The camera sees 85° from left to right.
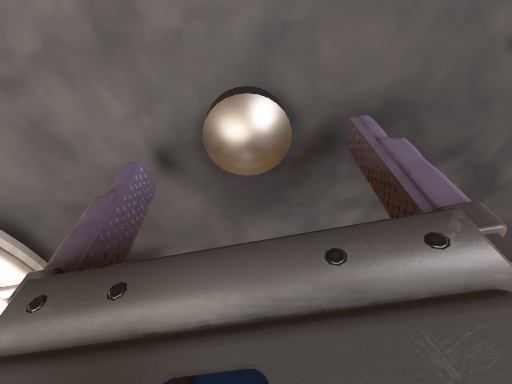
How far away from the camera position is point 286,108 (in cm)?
15.3

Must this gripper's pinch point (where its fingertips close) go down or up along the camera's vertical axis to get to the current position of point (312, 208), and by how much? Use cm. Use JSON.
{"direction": "down", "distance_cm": 3.1}

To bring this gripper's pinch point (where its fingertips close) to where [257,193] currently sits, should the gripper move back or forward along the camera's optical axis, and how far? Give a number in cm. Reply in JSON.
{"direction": "forward", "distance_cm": 3.6}

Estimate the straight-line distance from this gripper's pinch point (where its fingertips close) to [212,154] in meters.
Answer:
0.018

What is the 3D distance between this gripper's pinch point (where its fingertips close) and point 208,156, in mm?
29

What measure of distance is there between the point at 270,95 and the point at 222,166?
47mm

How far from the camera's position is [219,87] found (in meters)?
0.145

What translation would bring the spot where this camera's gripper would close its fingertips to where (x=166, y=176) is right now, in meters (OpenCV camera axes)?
(-0.051, 0.010, 0.025)

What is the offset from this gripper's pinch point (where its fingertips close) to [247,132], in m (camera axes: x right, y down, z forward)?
(0.001, -0.010, -0.014)

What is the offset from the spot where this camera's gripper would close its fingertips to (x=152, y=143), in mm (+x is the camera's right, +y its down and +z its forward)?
(-55, -9, 11)

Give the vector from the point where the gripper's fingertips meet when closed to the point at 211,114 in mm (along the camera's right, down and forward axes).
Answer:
(-17, -19, -12)

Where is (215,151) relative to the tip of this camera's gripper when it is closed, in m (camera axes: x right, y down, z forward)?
(-0.016, -0.002, -0.003)

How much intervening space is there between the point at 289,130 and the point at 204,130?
0.045 meters

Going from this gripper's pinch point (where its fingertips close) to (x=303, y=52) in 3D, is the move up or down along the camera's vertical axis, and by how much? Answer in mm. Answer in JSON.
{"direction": "up", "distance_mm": 49}

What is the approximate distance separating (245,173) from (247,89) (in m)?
0.046

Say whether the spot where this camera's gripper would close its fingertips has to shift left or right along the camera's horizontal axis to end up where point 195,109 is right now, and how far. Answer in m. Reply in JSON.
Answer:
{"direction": "left", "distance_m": 0.027}

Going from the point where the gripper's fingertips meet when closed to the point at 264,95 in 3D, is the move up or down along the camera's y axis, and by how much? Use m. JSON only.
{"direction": "up", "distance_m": 0.028}

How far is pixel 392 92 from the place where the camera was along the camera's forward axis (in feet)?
0.490

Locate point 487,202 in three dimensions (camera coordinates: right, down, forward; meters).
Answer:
(0.166, 0.008, 0.199)

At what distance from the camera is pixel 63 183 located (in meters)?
0.177
